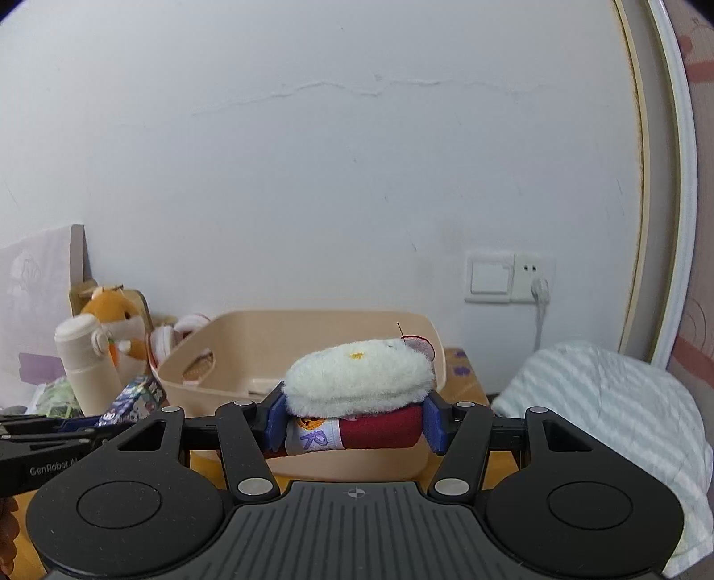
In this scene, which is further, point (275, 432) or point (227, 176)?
point (227, 176)

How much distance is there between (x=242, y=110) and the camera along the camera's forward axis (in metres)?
0.455

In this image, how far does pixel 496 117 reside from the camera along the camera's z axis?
1.426 feet

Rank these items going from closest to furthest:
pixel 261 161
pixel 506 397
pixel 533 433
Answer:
pixel 533 433 < pixel 506 397 < pixel 261 161

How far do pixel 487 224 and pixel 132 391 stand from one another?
1.724 feet

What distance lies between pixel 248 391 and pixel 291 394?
38.5 cm

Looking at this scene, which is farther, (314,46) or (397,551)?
(314,46)

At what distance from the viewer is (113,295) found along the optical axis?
409 millimetres

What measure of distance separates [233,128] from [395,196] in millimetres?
296

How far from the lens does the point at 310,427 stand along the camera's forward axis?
0.117 meters

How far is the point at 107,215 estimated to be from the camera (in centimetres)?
52.8

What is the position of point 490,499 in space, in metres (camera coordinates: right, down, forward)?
(0.025, 0.035, 0.052)

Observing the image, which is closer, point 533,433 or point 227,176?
point 533,433

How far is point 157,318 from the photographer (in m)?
0.600

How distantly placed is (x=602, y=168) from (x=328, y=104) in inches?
19.52

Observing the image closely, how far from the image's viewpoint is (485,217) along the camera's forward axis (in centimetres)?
49.8

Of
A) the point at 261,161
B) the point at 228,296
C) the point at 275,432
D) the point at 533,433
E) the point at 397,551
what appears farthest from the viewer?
the point at 228,296

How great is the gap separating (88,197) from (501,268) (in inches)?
32.90

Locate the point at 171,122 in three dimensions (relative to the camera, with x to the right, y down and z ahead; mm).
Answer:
(-332, -346, 462)

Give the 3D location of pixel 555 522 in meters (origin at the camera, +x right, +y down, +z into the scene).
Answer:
(0.035, 0.036, 0.042)

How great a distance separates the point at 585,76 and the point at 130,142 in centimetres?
86.5

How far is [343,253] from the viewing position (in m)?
0.535

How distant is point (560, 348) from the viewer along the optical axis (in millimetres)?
435
